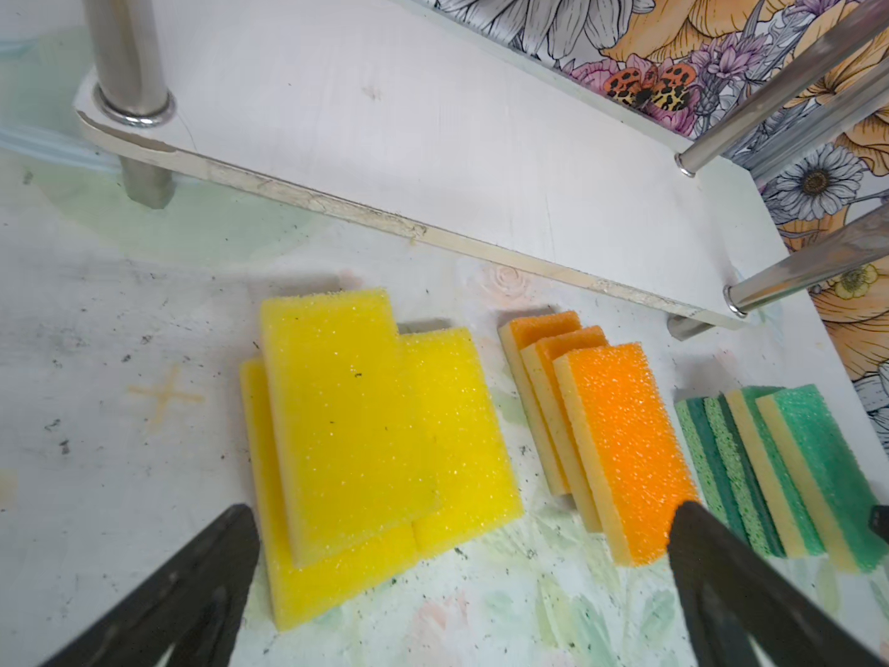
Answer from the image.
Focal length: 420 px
Operator: If the gripper's lateral error is its position minus the orange sponge seen at (639, 477)'s, with rightward positive in the camera view, is that error positive or negative?
Robot: Negative
Operator: Camera's-eye view: which sideways move, left or right, would risk hitting the orange sponge seen at (639, 477)?
Robot: Right
Operator: From the camera's view, which way, left or right, would the gripper need to slide to meet the green sponge seen at (806, 434)?
Robot: Right
